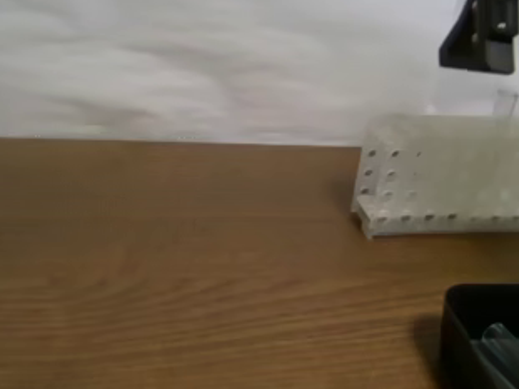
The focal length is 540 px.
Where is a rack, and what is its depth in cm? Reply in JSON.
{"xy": [464, 176], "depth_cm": 46.0}
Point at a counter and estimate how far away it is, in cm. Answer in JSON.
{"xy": [54, 296], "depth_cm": 38.5}
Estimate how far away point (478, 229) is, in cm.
49.6
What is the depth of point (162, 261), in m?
0.43
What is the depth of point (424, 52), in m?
0.60
